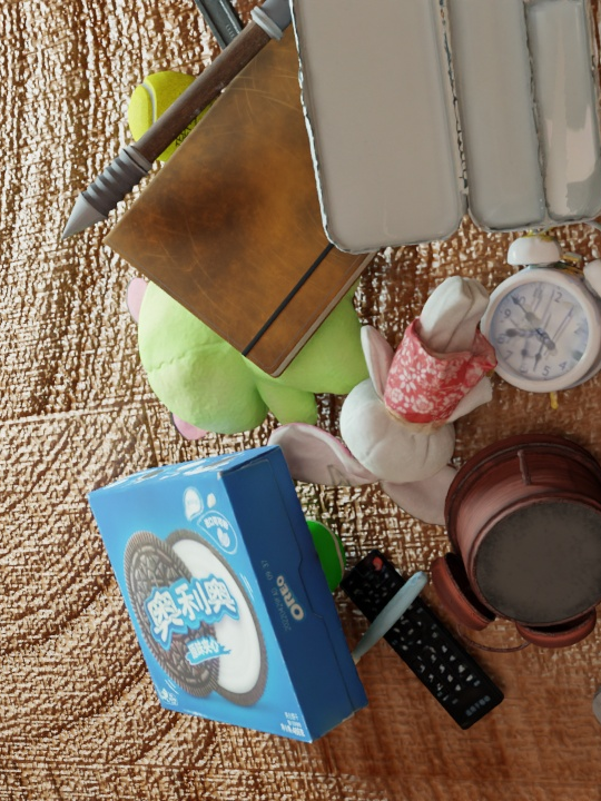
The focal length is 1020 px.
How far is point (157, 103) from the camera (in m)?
0.717
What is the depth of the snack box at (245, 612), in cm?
77.1
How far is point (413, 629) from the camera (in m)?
0.778
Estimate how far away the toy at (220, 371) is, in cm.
75.0
